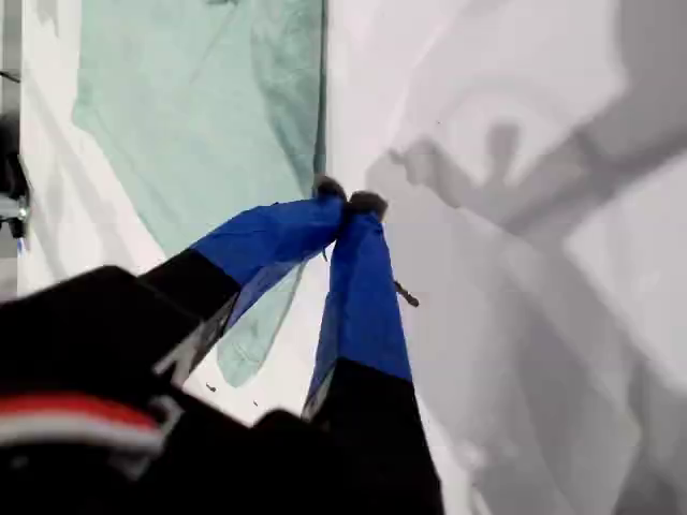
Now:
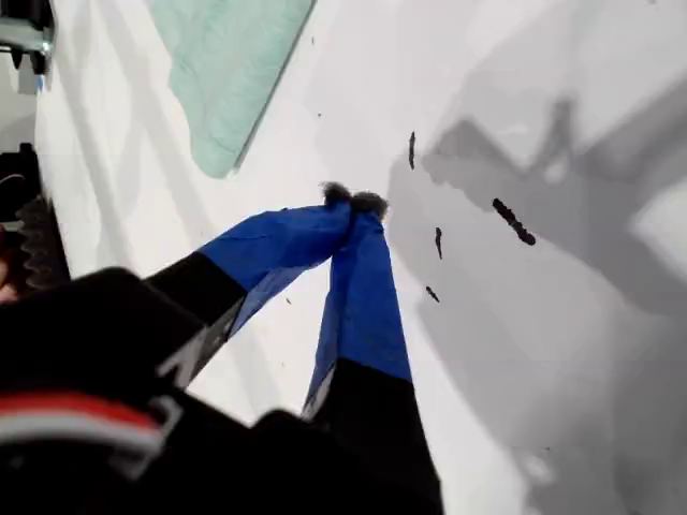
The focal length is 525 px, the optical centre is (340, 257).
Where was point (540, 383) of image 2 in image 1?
[450, 409]
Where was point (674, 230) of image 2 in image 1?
[501, 261]
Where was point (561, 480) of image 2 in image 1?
[485, 493]
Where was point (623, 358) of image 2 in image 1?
[498, 370]
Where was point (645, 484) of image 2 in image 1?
[542, 475]
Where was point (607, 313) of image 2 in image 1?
[478, 336]
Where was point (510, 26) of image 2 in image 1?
[369, 140]
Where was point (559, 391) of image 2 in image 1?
[465, 412]
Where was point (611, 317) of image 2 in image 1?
[482, 338]
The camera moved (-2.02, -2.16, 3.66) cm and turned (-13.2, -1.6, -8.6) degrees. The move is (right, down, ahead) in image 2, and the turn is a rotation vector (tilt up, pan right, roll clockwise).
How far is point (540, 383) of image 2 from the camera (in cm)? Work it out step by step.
In image 1: (450, 409)
Lens distortion: small
Corrected for the turn = (450, 409) rotated by (13.2, 1.6, 8.6) degrees = (446, 300)
Shift in x = 446 - 540 = -94 px
Pixels from centre = 446 - 340 = 106 px
Depth = (focal length * move right - pixels from centre * move ahead) / shift = (525 * (-2.02) - 106 * 3.66) / (-94) = (-1060.5 - 387.96) / (-94) = -1448.46 / (-94) = 15.4 cm
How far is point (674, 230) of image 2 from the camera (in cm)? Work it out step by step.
In image 1: (501, 261)
Lens distortion: small
Corrected for the turn = (501, 261) rotated by (13.2, 1.6, 8.6) degrees = (527, 164)
Shift in x = 527 - 674 = -147 px
Pixels from centre = 527 - 340 = 187 px
Depth = (focal length * move right - pixels from centre * move ahead) / shift = (525 * (-2.02) - 187 * 3.66) / (-147) = (-1060.5 - 684.42) / (-147) = -1744.92 / (-147) = 11.9 cm
